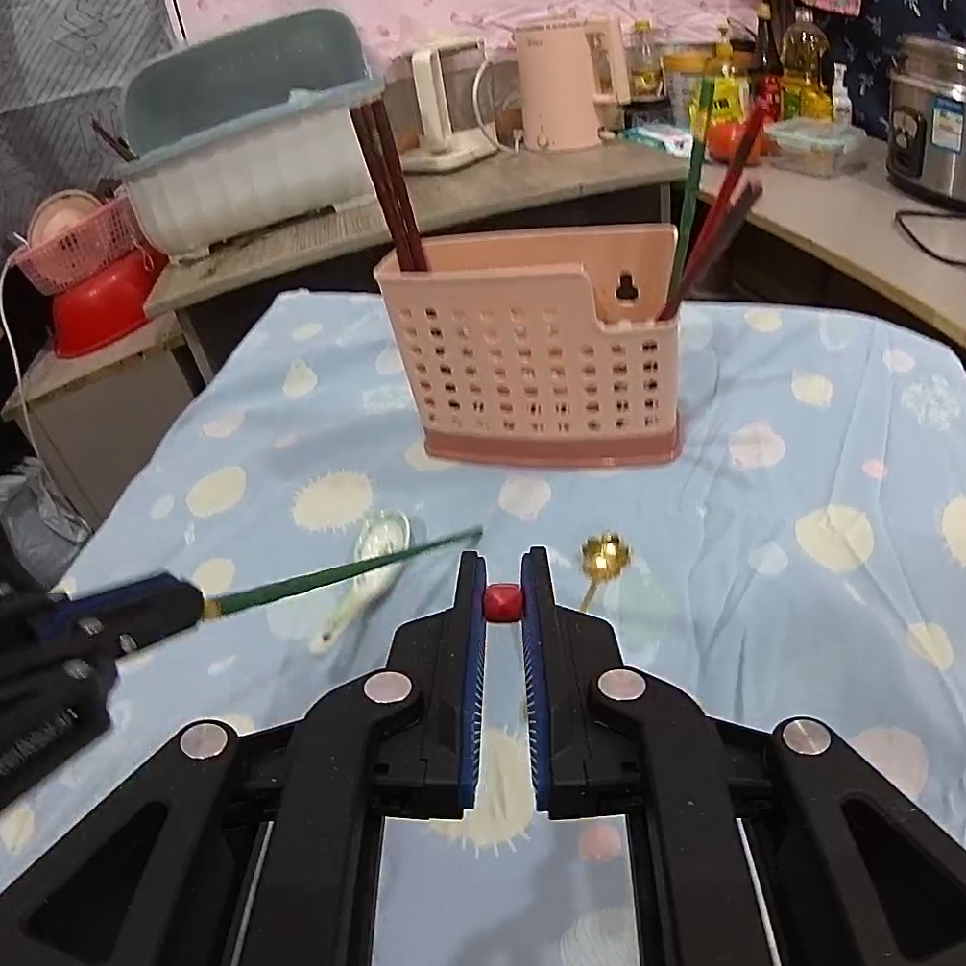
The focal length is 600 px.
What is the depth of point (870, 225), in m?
0.644
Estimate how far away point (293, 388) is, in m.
0.542
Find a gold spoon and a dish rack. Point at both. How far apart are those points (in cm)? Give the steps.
Gold spoon: pixel (606, 552), depth ≈ 33.7 cm
Dish rack: pixel (537, 349), depth ≈ 36.3 cm
Gap across the image ≈ 12.6 cm
Depth gap = 36.3 - 33.7 = 2.6 cm
Distance = sqrt(gap across the image^2 + depth gap^2) = sqrt(12.6^2 + 2.6^2) = 12.9 cm
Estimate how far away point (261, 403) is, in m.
0.530
